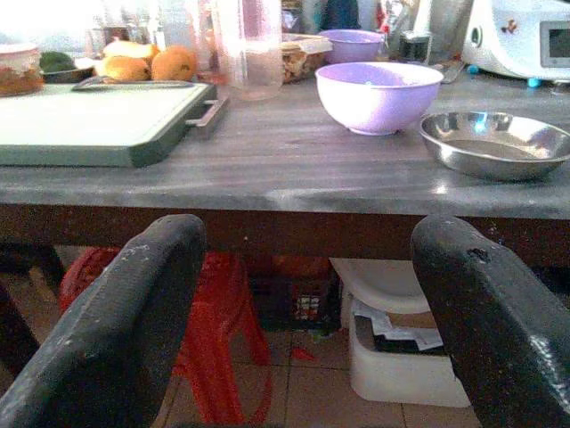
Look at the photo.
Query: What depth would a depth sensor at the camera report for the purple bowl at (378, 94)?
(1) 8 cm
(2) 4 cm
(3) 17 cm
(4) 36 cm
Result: (4)
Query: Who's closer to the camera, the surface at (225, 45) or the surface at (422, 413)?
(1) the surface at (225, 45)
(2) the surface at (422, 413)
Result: (1)
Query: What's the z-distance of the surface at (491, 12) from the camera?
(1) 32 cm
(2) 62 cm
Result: (2)
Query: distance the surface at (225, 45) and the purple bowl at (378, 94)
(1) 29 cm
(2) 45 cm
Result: (1)
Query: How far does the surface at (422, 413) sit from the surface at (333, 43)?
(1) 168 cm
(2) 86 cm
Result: (2)
